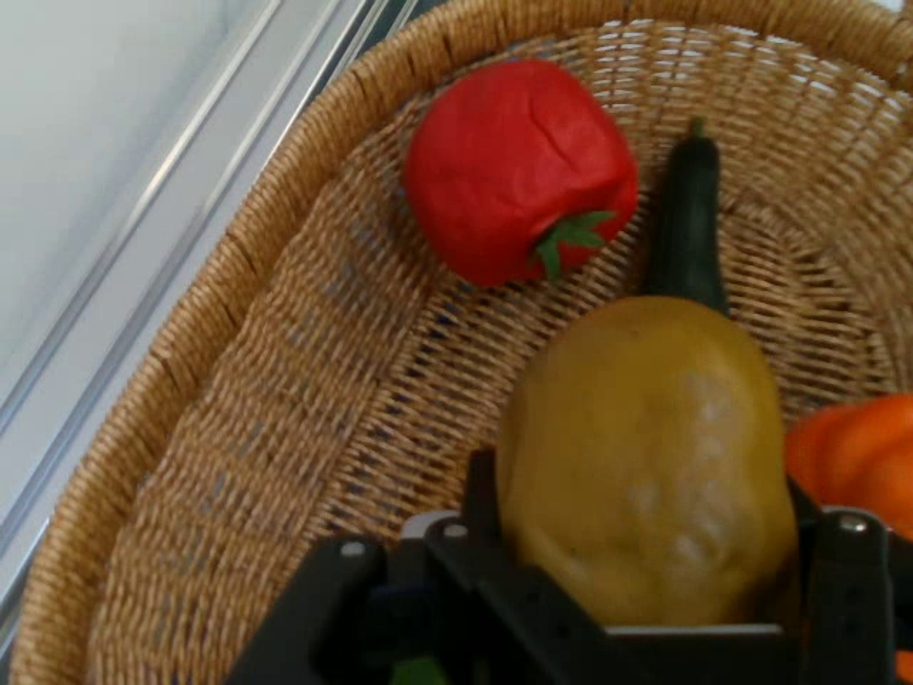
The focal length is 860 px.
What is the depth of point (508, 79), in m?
0.280
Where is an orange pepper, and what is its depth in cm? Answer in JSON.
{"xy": [855, 458], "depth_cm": 21.9}
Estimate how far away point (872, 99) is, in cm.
29.7
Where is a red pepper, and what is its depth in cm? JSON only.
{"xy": [519, 164], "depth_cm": 26.9}
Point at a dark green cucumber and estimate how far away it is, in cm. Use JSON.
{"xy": [689, 214], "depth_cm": 30.6}
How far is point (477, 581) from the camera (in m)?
0.116
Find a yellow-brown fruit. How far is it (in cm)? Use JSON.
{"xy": [651, 464], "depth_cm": 13.6}
